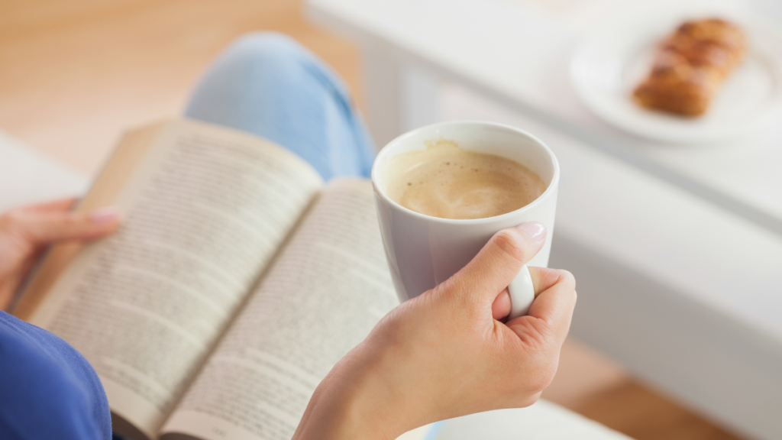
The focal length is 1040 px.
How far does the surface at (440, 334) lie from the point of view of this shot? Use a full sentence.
From where the picture was taken, the surface at (440, 334) is about 47.1 centimeters away.
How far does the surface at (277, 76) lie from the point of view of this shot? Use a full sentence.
From where the picture was taken, the surface at (277, 76) is about 77.1 centimeters away.
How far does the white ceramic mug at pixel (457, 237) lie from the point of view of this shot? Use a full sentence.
From where the picture was taken, the white ceramic mug at pixel (457, 237) is about 48.2 centimeters away.
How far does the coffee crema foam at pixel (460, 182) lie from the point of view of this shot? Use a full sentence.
From where the picture was taken, the coffee crema foam at pixel (460, 182) is about 52.7 centimeters away.
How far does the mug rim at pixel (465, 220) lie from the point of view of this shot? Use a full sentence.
From where the picture was taken, the mug rim at pixel (465, 220) is about 47.5 centimeters away.
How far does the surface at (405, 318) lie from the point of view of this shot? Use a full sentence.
From where the picture was taken, the surface at (405, 318) is about 47.3 centimeters away.
